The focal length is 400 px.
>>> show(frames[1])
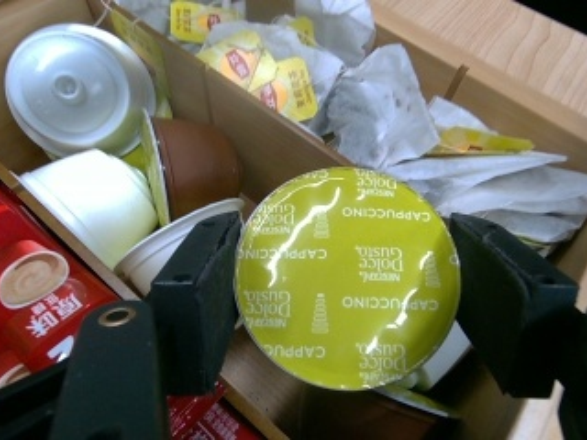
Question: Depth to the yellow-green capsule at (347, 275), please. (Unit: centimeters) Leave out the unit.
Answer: 8.0

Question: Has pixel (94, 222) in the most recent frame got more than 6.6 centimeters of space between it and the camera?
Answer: yep

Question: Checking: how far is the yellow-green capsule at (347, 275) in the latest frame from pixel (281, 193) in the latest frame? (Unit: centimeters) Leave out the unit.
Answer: 2.3

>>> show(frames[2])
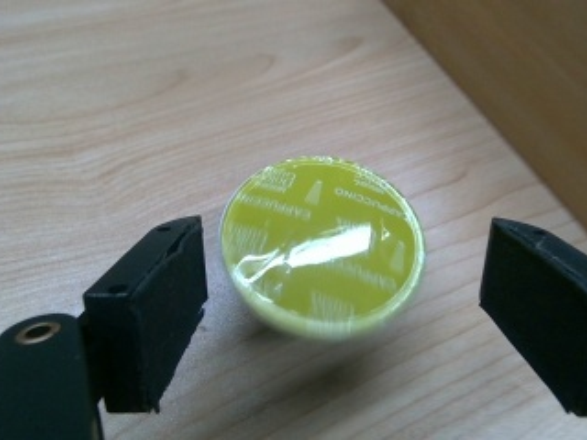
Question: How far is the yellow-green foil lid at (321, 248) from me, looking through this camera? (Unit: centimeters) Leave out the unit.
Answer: 9.9

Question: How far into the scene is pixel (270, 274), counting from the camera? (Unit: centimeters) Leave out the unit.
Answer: 9.5

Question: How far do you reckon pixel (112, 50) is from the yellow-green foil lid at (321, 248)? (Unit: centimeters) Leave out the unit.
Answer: 14.9

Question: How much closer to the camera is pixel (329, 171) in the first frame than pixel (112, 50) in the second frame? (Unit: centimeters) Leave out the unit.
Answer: 9.4

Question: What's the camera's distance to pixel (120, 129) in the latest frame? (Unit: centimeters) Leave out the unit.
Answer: 16.0

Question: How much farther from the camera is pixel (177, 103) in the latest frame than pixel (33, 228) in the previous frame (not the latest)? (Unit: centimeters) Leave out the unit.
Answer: 6.5

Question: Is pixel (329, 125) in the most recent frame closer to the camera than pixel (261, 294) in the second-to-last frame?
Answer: nope

